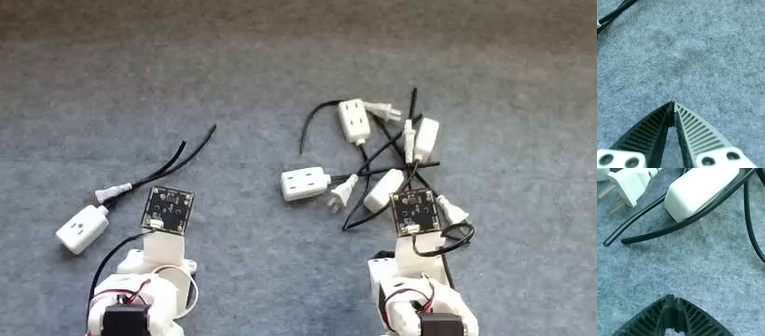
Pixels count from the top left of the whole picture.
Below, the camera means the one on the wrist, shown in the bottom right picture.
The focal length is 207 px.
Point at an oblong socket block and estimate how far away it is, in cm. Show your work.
Location: (702, 183)
Edges: (689, 169), (712, 200)
Size in the image = √((712 − 689)² + (200 − 169)²) = 39 px
Real size ≈ 2.3 cm
Depth = focal length × real size ÷ size in the image = 207 × 2.3 ÷ 39 = 12.2 cm
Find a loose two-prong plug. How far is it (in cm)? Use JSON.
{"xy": [632, 181], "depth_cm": 14.3}
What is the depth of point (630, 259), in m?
0.147
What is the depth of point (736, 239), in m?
0.156
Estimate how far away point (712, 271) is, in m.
0.151
